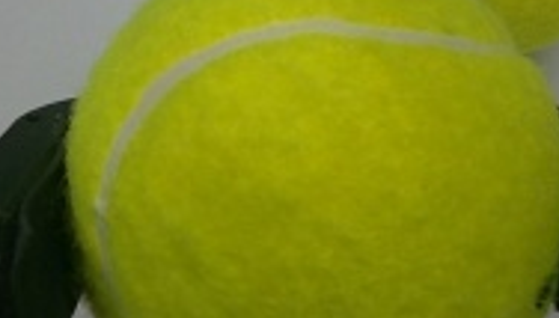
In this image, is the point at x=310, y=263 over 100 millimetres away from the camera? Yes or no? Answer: No.
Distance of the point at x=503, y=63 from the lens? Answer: 78 millimetres.
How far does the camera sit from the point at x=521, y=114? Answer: 77 millimetres.
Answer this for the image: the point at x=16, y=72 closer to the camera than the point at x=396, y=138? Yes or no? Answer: No.
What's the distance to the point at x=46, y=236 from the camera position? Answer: 78 millimetres.
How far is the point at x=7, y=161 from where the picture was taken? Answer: 79 millimetres.
